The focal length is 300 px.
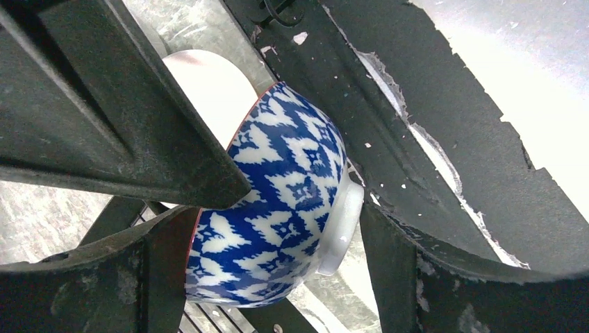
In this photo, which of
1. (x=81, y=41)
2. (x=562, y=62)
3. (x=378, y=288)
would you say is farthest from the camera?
(x=562, y=62)

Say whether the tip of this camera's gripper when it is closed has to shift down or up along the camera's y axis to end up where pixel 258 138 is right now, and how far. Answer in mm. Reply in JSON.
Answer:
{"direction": "up", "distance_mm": 28}

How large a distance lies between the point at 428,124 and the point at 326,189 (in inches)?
5.32

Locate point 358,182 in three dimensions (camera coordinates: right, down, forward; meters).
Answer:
(0.051, 0.011, 0.238)

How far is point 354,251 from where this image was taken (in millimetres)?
246

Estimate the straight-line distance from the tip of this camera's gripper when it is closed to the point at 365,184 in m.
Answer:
0.11

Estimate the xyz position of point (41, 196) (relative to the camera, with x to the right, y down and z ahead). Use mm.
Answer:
(-302, 34, 355)

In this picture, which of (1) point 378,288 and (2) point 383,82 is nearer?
(1) point 378,288

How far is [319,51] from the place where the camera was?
0.24 m

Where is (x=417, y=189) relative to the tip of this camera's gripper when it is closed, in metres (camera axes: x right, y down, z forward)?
(0.099, -0.001, 0.076)

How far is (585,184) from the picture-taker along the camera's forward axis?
0.19m

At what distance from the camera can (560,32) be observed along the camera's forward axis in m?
0.19

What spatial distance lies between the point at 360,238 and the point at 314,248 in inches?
5.36

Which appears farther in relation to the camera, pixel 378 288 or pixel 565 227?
pixel 565 227

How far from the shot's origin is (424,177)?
222 millimetres

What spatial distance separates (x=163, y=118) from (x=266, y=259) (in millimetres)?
59

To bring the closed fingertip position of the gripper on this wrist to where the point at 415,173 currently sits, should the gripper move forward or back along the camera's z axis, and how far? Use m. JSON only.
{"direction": "forward", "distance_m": 0.075}

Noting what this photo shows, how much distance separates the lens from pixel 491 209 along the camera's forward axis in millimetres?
209

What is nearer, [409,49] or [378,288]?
[378,288]

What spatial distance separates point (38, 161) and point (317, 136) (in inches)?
3.53

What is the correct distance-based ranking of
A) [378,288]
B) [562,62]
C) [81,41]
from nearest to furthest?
[81,41]
[378,288]
[562,62]

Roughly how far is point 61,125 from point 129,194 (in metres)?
0.03

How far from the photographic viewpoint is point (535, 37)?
19.1 centimetres

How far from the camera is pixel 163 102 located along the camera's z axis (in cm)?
8.7

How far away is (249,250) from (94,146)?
58 mm

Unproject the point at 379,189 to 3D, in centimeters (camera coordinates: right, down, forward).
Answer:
(6.7, 1.7, 23.4)

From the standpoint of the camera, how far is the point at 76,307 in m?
0.06
